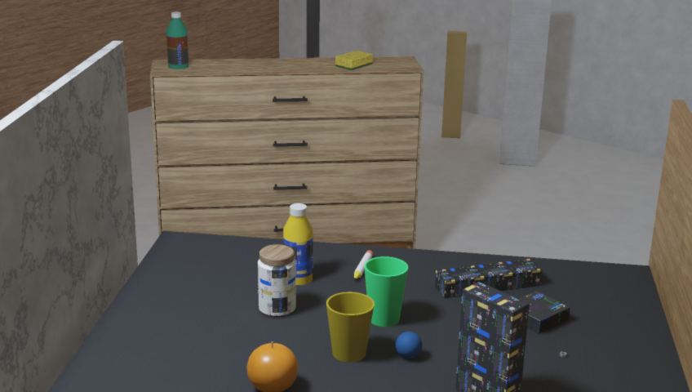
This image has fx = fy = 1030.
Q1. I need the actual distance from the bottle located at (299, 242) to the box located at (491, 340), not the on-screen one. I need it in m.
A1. approx. 0.48 meters

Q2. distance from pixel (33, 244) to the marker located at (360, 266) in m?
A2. approx. 0.61 meters

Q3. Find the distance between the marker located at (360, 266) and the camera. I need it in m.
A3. approx. 1.94 meters

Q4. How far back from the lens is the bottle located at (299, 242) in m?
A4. approx. 1.86 meters

